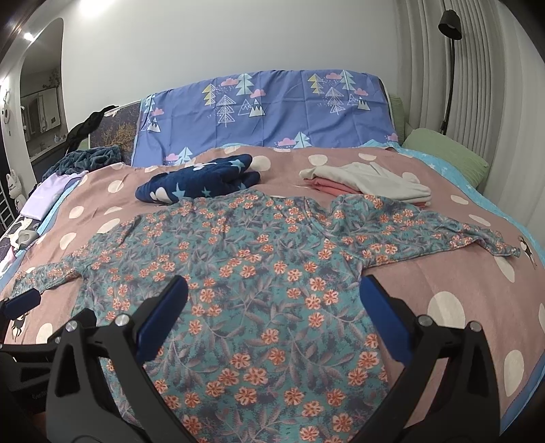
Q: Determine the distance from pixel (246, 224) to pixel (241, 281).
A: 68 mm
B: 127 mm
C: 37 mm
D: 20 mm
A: B
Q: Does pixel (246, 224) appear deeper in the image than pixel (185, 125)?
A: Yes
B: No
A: B
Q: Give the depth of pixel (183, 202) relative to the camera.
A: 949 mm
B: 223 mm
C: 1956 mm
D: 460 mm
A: D
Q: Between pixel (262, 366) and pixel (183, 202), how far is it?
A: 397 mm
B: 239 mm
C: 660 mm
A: A
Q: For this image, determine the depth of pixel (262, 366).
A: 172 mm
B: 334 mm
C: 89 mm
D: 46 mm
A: A
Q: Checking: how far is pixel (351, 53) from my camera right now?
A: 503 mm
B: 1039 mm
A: B
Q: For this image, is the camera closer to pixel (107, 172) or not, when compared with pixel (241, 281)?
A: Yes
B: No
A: B
